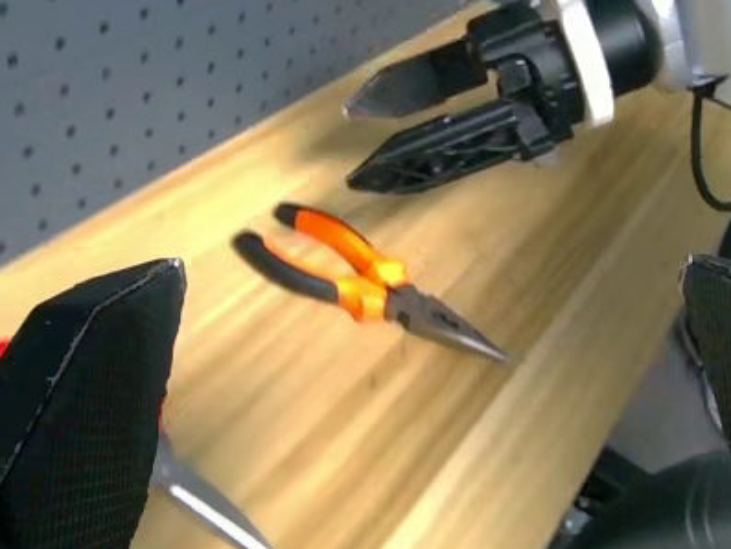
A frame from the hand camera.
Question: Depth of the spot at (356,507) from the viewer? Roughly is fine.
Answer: 12 inches

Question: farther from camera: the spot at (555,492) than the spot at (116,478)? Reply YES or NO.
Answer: YES

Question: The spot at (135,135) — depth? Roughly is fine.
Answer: 15 inches

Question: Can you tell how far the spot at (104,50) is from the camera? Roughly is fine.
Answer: 14 inches

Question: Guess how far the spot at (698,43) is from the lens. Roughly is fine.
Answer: 12 inches

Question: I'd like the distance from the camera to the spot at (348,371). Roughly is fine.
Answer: 14 inches

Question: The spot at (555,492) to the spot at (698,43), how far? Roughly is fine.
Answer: 8 inches

